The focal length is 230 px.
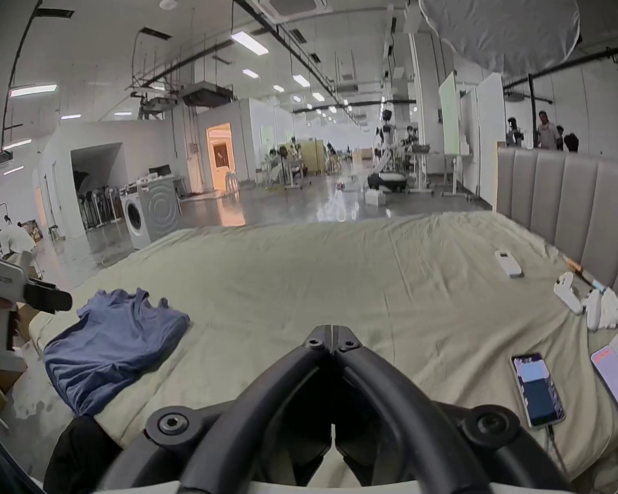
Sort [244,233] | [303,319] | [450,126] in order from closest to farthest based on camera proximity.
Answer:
[303,319] < [244,233] < [450,126]

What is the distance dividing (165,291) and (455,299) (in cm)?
83.3

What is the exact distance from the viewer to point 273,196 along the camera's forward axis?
16.279ft

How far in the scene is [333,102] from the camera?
662.8 centimetres

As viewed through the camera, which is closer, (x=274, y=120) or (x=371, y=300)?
(x=371, y=300)

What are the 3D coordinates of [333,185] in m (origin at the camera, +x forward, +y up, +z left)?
(5.359, 1.471, -0.573)

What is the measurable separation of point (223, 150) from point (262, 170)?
65.04 inches

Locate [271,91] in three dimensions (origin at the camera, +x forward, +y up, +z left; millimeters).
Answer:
(6689, 5279, 1430)

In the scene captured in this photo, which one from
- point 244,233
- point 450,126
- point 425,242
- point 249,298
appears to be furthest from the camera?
point 450,126

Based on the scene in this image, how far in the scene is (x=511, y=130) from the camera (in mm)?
3059

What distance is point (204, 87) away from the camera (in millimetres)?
5234

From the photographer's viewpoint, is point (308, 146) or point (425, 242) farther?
point (308, 146)

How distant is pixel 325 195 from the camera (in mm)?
4416

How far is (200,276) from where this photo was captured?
0.74m

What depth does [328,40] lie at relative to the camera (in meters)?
5.58

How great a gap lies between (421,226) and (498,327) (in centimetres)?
63.1

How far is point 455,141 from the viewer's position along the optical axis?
3044 mm

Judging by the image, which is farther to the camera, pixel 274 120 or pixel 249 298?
pixel 274 120

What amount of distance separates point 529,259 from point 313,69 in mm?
8319

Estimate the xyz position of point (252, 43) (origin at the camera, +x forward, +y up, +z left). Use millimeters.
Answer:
(3389, 4058, 1280)

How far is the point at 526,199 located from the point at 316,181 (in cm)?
579.3

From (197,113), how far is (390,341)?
8918 millimetres

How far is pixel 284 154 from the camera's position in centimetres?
643.1
